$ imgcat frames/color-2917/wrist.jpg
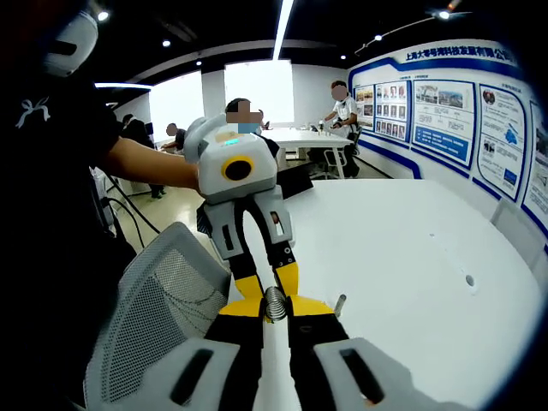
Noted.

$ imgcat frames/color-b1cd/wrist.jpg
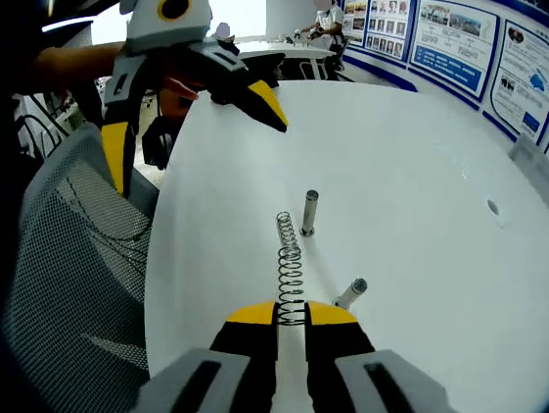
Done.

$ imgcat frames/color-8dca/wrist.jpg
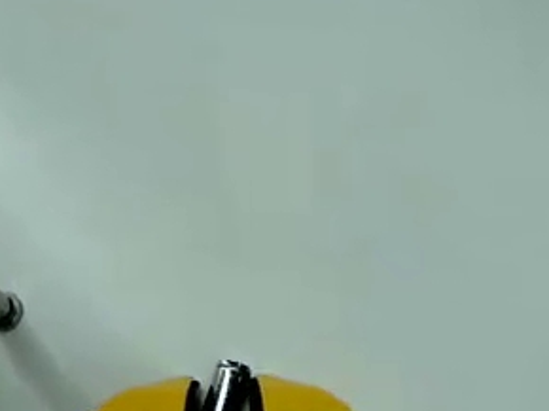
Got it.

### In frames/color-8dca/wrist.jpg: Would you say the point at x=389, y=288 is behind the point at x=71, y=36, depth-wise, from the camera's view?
No.

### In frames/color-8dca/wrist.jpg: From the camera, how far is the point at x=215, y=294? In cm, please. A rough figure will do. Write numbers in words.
Fourteen centimetres.

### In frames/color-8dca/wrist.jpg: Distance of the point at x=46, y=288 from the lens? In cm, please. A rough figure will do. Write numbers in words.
Fourteen centimetres.

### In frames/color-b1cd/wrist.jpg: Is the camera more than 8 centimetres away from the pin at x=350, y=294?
Yes.

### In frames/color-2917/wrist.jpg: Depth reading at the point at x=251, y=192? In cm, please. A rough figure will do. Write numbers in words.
Eighteen centimetres.

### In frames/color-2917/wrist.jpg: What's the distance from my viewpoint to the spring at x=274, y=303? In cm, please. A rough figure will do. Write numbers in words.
Eleven centimetres.

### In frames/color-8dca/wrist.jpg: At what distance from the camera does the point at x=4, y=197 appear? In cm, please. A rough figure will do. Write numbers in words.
Sixteen centimetres.

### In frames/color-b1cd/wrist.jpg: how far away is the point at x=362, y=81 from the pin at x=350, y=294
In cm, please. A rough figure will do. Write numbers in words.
Three hundred ninety-two centimetres.

